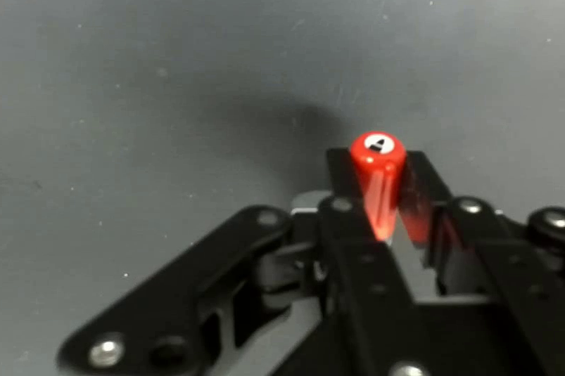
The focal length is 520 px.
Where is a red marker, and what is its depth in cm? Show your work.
Location: (376, 150)
Opposite edges: (372, 132), (395, 218)
Size in the image = sqrt((395 - 372)**2 + (218 - 132)**2) = 89 px
Actual size ~ 3.0 cm
Distance from the camera = focal length * actual size / size in the image = 520 * 3.0 / 89 = 17.5 cm
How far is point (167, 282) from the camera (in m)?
0.10
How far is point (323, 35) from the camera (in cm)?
18.6
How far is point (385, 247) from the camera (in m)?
0.10
